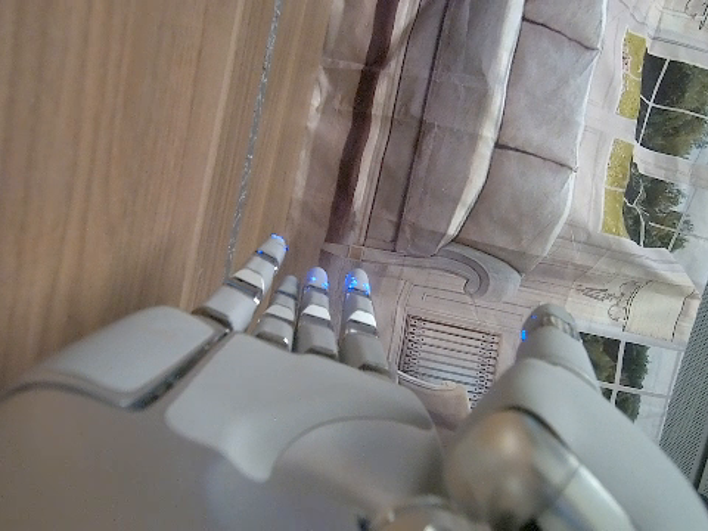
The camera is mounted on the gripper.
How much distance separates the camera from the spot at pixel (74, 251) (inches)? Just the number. 5.3
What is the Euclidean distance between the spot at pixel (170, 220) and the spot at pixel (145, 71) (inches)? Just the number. 3.0
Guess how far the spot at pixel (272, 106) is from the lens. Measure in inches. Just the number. 14.0
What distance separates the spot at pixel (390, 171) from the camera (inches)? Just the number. 21.1
